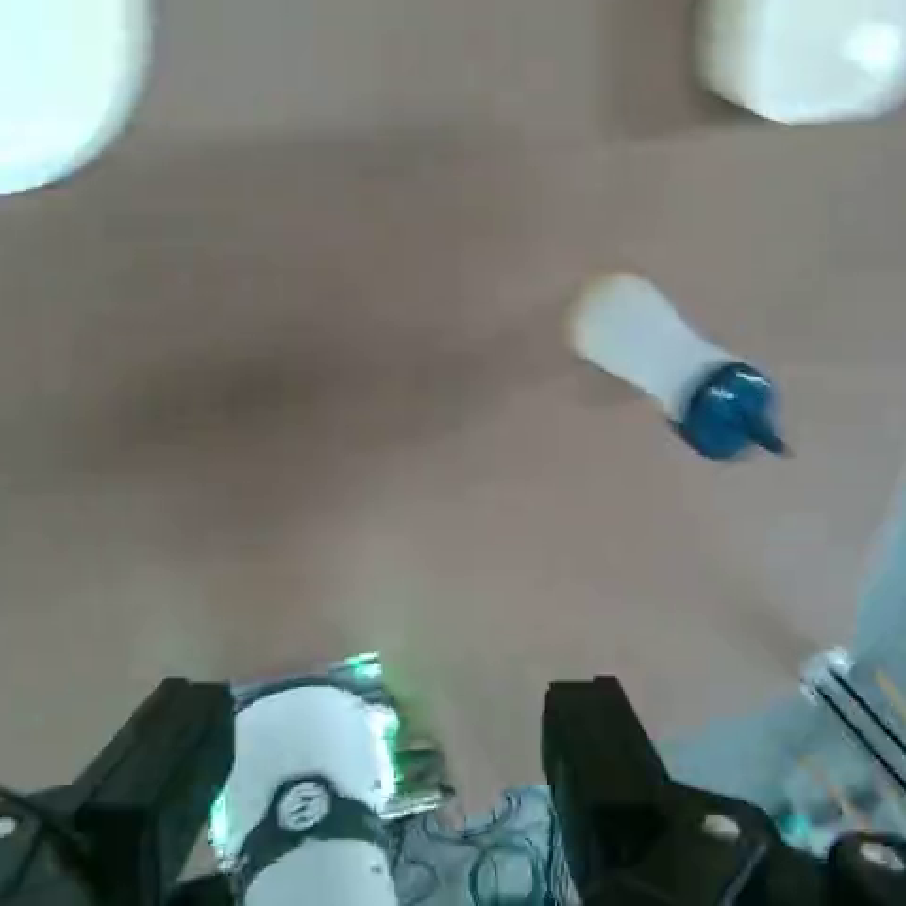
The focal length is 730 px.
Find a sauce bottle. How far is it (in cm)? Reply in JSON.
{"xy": [640, 350], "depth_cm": 47.9}
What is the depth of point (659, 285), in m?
0.552
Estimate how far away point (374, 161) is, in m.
0.447
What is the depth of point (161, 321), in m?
0.461
